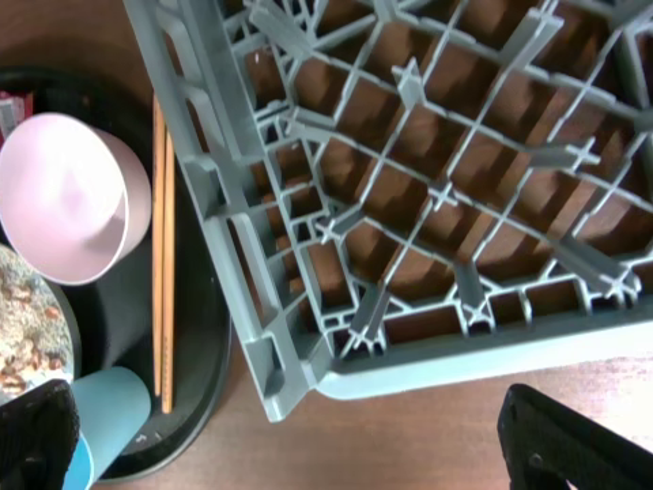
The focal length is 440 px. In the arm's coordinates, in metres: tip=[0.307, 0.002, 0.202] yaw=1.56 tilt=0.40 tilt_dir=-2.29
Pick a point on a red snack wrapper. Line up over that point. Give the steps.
Red snack wrapper: pixel (6, 106)
Where the gripper would land: (380, 247)
Offset right in the image ≈ -0.297 m
Offset up in the image ≈ 0.098 m
Image right, in the arm's axes = (cos(yaw), sin(yaw)) = (cos(1.56), sin(1.56)) = (0.011, 1.000)
Image up, in the arm's axes = (-sin(yaw), cos(yaw)) = (-1.000, 0.011)
Move = offset right × image right + offset up × image up = -0.297 × (0.011, 1.000) + 0.098 × (-1.000, 0.011) = (-0.101, -0.296) m
Target = tip + move = (0.307, 0.002) + (-0.101, -0.296) = (0.206, -0.294) m
Distance to move = √((-0.101)² + (-0.296)²) = 0.313 m
Already lined up (within 0.02 m)? 0.313 ≥ 0.02, so no
